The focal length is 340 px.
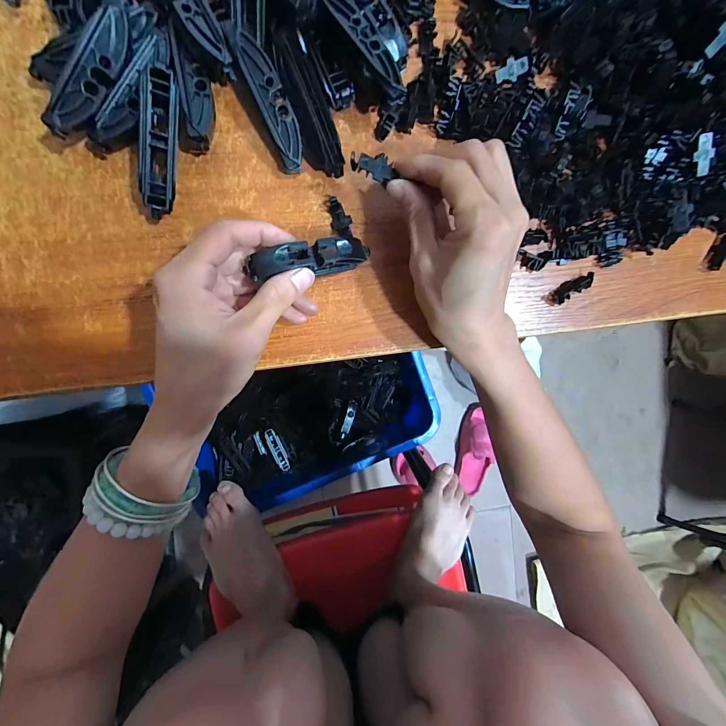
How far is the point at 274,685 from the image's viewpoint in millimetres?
191

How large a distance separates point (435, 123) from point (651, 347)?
1.008 metres

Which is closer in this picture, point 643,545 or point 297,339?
point 297,339

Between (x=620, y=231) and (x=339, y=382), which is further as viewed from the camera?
(x=339, y=382)

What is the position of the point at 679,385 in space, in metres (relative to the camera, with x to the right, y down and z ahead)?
(0.946, 0.066, 1.025)

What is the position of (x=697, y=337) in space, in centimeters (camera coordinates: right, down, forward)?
(88.9, -6.8, 91.2)

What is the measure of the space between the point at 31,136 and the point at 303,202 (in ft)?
0.545

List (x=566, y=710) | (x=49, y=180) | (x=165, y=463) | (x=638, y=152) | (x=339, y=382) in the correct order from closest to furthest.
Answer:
(x=566, y=710), (x=165, y=463), (x=49, y=180), (x=638, y=152), (x=339, y=382)

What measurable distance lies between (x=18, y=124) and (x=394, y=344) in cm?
27.0

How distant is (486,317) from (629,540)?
1.257m

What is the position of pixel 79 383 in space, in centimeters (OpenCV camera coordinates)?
(-18.6, 1.3, 22.4)

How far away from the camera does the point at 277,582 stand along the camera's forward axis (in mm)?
404

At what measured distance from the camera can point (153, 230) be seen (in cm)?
22.5

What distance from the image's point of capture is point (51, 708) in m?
0.184

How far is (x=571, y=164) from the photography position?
24.7cm

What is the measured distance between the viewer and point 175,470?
20.2cm

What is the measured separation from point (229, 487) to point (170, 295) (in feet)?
1.207

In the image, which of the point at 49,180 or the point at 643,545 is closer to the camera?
the point at 49,180

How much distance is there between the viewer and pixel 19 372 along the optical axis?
0.217 m

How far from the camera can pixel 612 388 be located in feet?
3.196

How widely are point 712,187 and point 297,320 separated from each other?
309mm

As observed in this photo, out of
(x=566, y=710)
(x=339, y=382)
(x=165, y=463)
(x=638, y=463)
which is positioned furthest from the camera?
(x=638, y=463)

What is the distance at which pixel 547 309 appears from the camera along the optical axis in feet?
0.868
